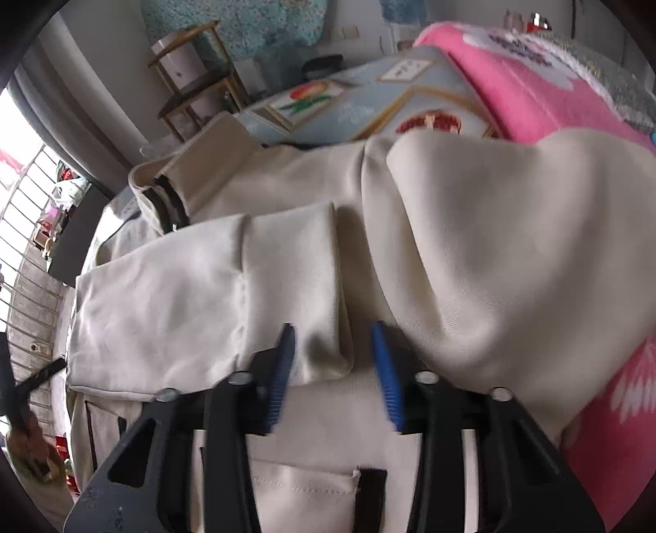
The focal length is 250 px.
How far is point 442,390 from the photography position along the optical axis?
6.6 cm

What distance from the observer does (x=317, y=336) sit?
0.369ft

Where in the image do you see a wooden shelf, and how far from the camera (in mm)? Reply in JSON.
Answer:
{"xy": [192, 85], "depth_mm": 867}

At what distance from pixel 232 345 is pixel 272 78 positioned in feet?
5.301

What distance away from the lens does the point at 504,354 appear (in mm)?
80

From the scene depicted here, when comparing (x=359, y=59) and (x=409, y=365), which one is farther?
(x=359, y=59)

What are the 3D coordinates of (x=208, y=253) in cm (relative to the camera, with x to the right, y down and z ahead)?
(-8.2, -0.9, 14.8)

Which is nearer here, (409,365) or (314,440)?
(409,365)

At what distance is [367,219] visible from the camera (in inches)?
5.46

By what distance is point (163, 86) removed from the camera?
996mm

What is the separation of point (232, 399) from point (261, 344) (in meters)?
0.054

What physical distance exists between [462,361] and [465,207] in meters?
0.072

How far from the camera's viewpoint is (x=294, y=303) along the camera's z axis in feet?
0.405

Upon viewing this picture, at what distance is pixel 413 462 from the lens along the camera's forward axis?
0.090 m

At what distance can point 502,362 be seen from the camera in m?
0.080

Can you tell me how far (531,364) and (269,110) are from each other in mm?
354

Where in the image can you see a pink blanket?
(532,94)

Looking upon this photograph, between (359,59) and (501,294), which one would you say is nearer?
(501,294)

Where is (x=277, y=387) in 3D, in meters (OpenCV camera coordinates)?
(-0.019, 0.040, 0.076)
